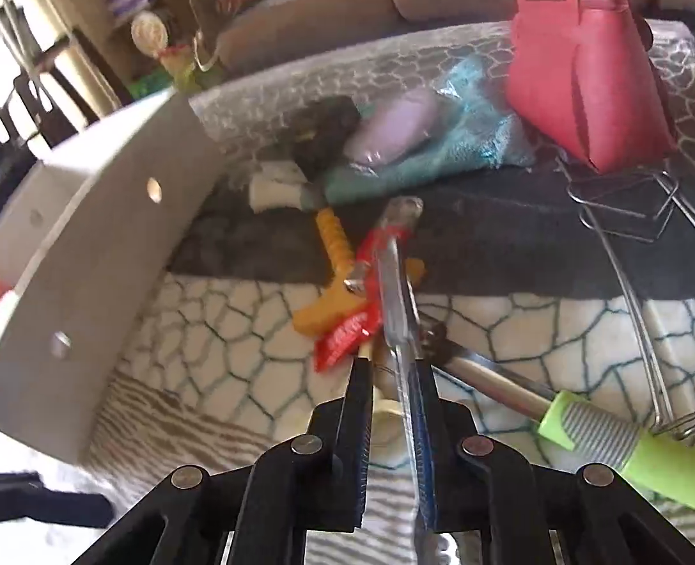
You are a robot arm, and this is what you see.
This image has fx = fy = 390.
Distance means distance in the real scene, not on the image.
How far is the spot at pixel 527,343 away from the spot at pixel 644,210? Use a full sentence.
distance from the spot at pixel 527,343 to the spot at pixel 644,210 is roughly 108mm
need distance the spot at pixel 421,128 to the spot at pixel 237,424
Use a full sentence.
Measured in 3D, the distance from the spot at pixel 421,128 to the spot at pixel 237,424 is 218mm.
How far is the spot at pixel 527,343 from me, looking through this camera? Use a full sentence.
The estimated depth of the spot at pixel 527,343 from the camera is 164mm.
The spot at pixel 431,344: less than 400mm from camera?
Yes.
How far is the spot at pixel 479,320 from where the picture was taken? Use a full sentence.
Along the camera's viewing axis, the spot at pixel 479,320 is 181mm out.
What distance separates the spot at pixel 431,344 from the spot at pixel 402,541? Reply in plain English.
Straight-line distance, the spot at pixel 431,344 to the spot at pixel 402,541: 89mm.
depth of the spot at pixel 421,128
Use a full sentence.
The picture puts the spot at pixel 421,128 at a depth of 248mm.
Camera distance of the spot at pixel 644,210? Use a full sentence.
The range from the camera to the spot at pixel 644,210 is 171mm.
